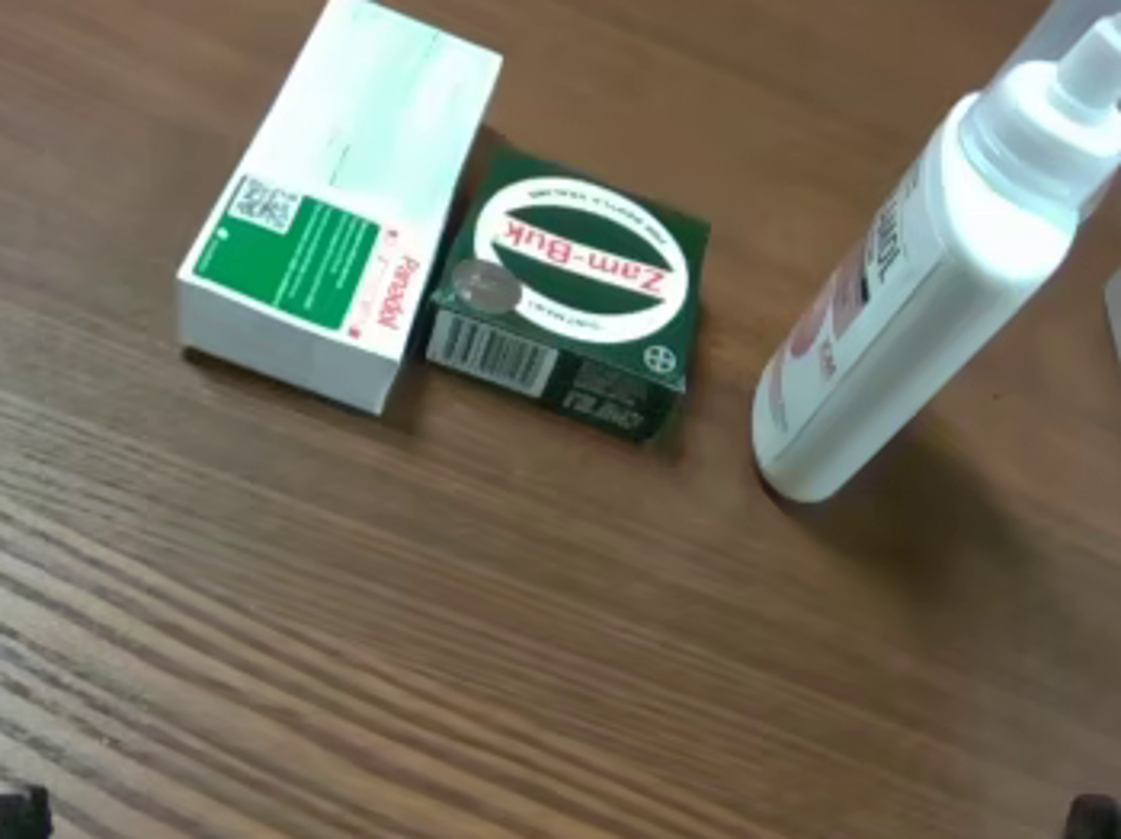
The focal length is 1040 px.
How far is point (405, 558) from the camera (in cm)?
23.3
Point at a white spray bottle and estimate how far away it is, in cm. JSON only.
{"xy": [975, 228], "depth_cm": 19.9}
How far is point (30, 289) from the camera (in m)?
0.240
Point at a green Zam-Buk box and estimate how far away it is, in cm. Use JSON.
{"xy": [568, 289], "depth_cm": 25.6}
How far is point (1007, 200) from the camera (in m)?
0.200
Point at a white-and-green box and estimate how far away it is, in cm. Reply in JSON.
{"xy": [305, 270], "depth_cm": 23.3}
